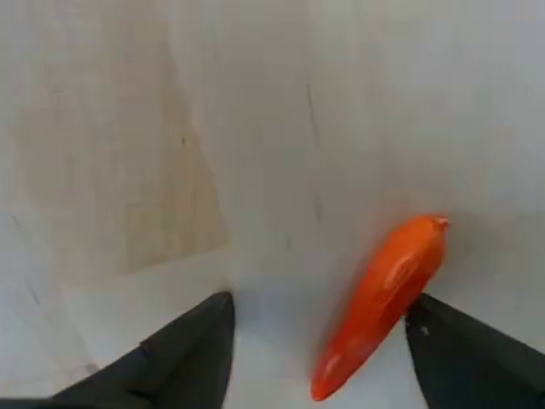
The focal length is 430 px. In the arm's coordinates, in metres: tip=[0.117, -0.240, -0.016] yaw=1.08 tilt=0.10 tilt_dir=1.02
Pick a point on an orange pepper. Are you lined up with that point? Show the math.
Orange pepper: at (380, 303)
Going straight down, the gripper lands at: (325, 314)
Error right in the image ≈ 0.011 m
Error up in the image ≈ 0.008 m
Image right, in the arm's axes = (cos(yaw), sin(yaw)) = (cos(1.08), sin(1.08)) = (0.471, 0.882)
Image up, in the arm's axes = (-sin(yaw), cos(yaw)) = (-0.882, 0.471)
Move = error right * image right + error up * image up = 0.011 * (0.471, 0.882) + 0.008 * (-0.882, 0.471) = (-0.002, 0.013) m
New position = tip + move = (0.117, -0.240) + (-0.002, 0.013) = (0.115, -0.227) m
Distance to move = sqrt((-0.002)^2 + 0.013^2) = 0.013 m
Lined up (within 0.02 m)? 0.013 < 0.02, so yes
